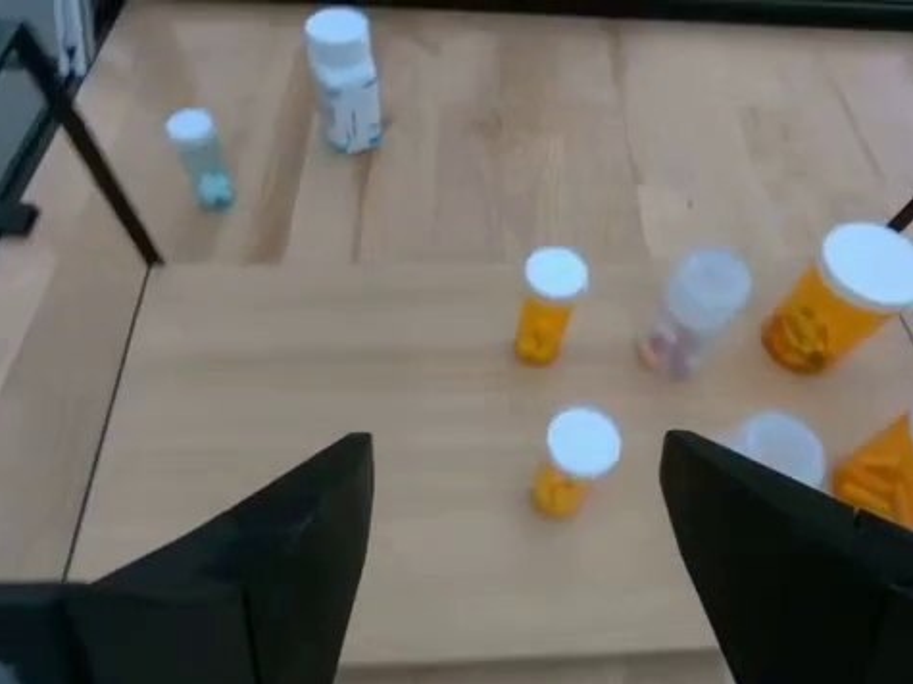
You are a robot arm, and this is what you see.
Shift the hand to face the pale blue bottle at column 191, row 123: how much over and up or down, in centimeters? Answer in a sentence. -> That's 17.0 centimeters left and 5.3 centimeters up.
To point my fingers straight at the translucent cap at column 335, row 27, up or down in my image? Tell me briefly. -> Up in the wrist-cam view.
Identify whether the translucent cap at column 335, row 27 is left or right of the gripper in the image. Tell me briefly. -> Going by the photo, left.
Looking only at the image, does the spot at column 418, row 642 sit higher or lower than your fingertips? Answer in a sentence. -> In the image, the spot at column 418, row 642 appears lower than the fingertips.
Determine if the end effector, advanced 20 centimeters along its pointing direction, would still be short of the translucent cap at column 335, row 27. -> Yes
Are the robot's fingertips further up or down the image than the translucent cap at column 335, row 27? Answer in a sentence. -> The robot's fingertips are further down in the image.
